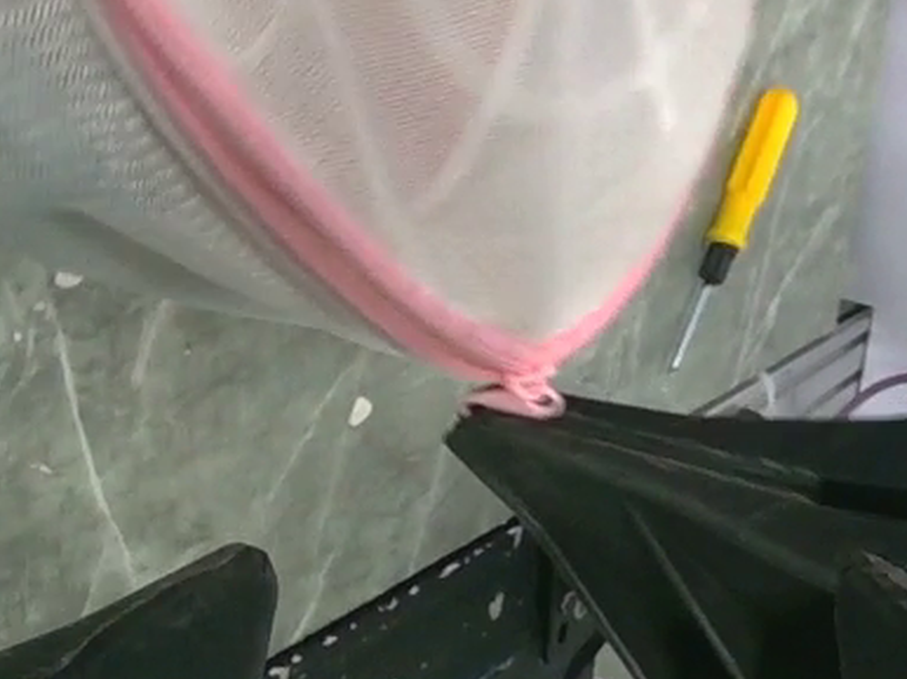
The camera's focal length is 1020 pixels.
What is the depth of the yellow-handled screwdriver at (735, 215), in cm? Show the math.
Real size ≈ 14.0 cm
Endpoints: (678, 366), (784, 90)
Size in pixels = √((784 - 678)² + (366 - 90)²) = 296 px
Depth = focal length · real size / size in pixels = 1020 · 14.0 / 296 = 48.2 cm
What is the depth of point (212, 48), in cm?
12.2
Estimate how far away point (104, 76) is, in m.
0.124
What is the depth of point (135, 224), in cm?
14.4
